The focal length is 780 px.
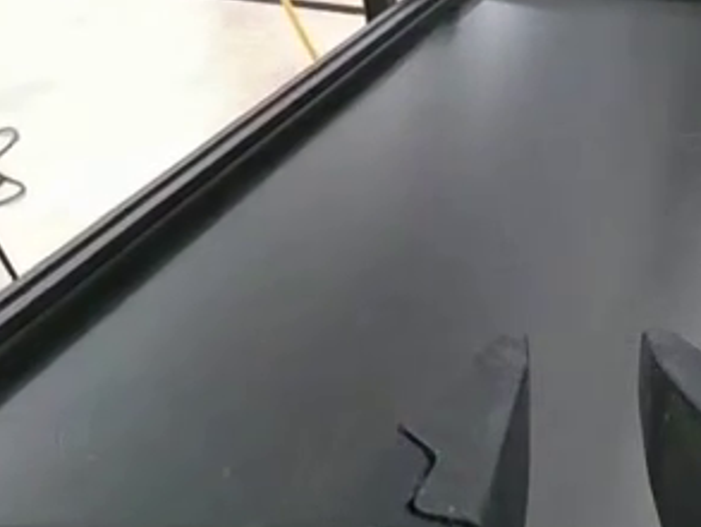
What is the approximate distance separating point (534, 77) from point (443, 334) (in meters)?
0.249

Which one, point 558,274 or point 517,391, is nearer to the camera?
point 517,391

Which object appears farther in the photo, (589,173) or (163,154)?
(163,154)

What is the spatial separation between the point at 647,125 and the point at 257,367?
0.887ft

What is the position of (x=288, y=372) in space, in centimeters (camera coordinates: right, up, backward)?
(-2.5, -4.6, -34.5)

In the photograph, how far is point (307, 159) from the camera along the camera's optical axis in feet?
1.575

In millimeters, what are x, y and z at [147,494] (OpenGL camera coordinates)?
(-73, -85, -312)

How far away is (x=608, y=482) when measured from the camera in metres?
0.270

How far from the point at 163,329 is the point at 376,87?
0.240 metres

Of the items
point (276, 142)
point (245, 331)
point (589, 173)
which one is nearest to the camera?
point (245, 331)

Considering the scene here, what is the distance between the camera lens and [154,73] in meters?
2.668

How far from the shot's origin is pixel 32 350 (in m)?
0.386

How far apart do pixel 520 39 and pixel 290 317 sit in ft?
1.034

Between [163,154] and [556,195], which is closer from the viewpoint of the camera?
[556,195]

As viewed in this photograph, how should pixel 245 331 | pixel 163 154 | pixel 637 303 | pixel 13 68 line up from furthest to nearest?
pixel 13 68 > pixel 163 154 > pixel 245 331 > pixel 637 303

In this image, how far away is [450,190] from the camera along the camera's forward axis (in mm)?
428

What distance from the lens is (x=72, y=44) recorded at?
2.969m

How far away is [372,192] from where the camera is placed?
441 millimetres

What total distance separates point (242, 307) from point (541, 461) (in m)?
0.165

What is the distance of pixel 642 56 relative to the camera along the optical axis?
51.8 cm

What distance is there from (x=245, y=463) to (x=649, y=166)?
0.263 m

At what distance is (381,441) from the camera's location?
30.6cm

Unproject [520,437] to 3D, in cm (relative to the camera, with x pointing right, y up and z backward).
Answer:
(1.8, -1.9, -8.2)
